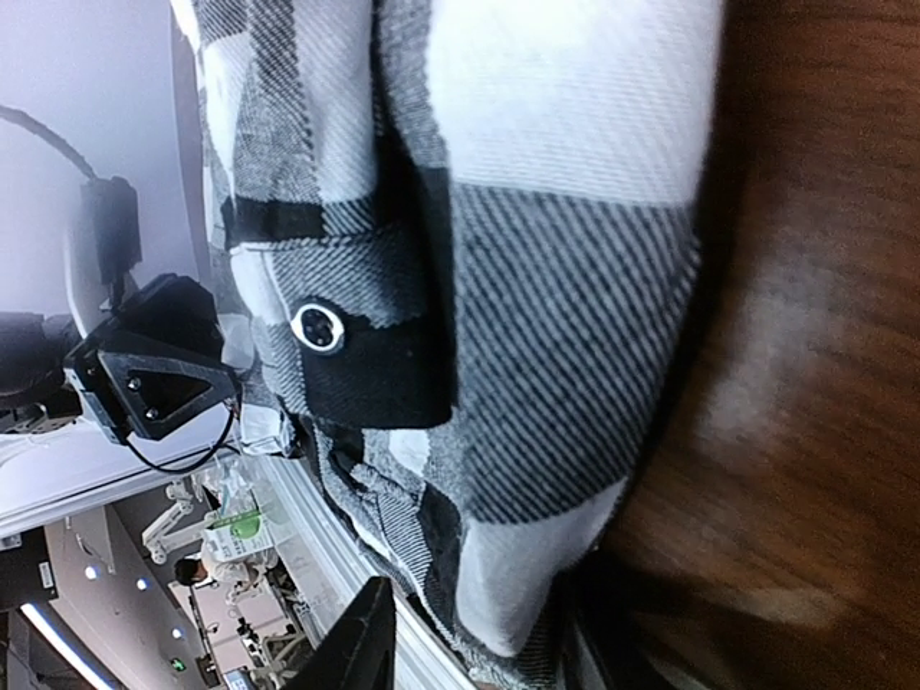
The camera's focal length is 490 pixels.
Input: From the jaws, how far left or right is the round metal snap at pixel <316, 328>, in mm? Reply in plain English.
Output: The left-right offset of the round metal snap at pixel <316, 328> with respect to the end effector is 30 millimetres to the left.
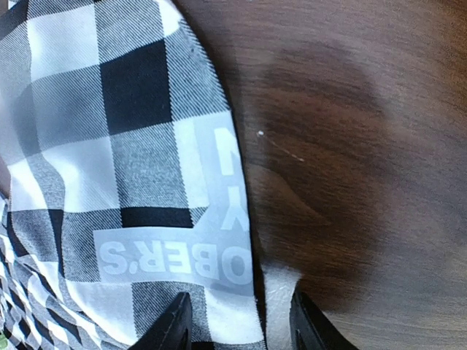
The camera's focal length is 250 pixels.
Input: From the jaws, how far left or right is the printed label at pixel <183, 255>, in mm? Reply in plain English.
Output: The left-right offset of the printed label at pixel <183, 255> with respect to the end effector is 25 millimetres to the left.
